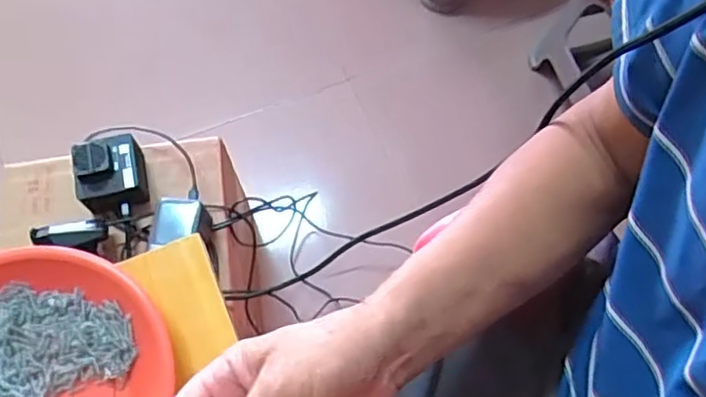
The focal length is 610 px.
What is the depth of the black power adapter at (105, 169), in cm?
72.6
